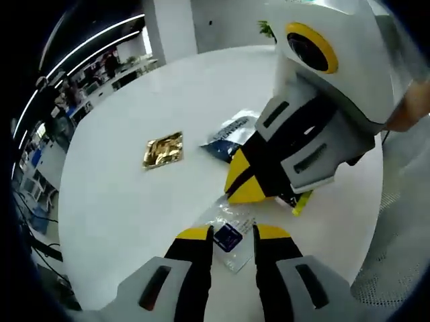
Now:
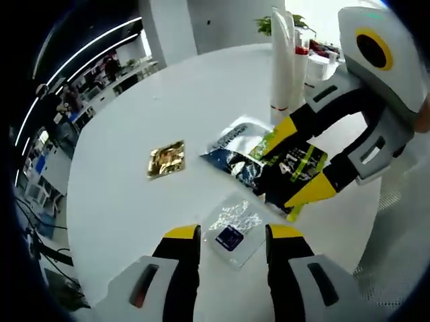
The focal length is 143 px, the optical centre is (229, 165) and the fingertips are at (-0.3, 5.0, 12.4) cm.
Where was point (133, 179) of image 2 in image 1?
[128, 170]
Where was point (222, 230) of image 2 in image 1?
[218, 229]
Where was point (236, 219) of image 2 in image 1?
[235, 216]
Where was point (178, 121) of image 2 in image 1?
[177, 113]
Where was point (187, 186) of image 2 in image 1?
[185, 178]
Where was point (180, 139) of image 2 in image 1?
[178, 130]
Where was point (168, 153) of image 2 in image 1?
[165, 144]
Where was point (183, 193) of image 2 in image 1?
[180, 185]
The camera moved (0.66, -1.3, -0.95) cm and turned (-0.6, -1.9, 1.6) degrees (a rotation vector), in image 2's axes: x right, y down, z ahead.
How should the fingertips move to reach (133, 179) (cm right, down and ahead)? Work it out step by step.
In image 1: (128, 170)
Lens distortion: too large to triangulate
Depth ~ 19.9 cm
Right of the camera ~ -16.1 cm
Down from the camera ~ 2.3 cm
From the fingertips = (right, down, depth) - fingertips = (-16.1, 2.3, 19.9) - (-0.3, 5.0, 12.4) = (-15.8, -2.7, 7.5) cm
Between the fingers? no
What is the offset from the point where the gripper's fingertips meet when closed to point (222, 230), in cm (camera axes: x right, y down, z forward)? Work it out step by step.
In image 1: (218, 229)
Lens distortion: small
With the camera's turn undone = (218, 229) rotated by (0.6, 1.9, -1.6) degrees = (225, 227)
Parallax in x = 225 - 222 = 3 px, too small to triangulate
Depth ~ 14.1 cm
Right of the camera ~ -0.8 cm
Down from the camera ~ 6.9 cm
From the fingertips = (right, down, depth) - fingertips = (-0.8, 6.9, 14.1) - (-0.3, 5.0, 12.4) = (-0.5, 1.9, 1.7) cm
Between the fingers? no
